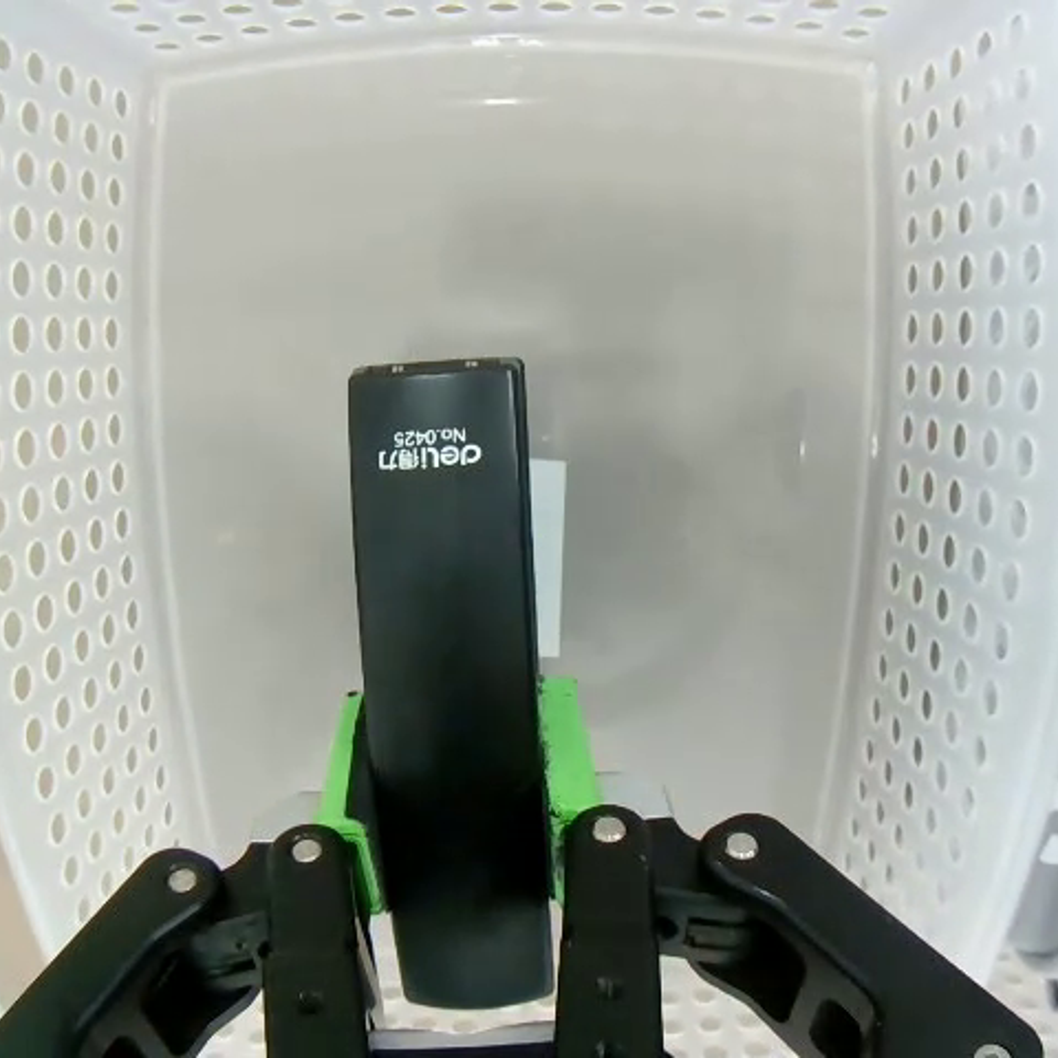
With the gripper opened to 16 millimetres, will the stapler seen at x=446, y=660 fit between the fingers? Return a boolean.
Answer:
false
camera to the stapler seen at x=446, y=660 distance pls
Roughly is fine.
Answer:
5 inches
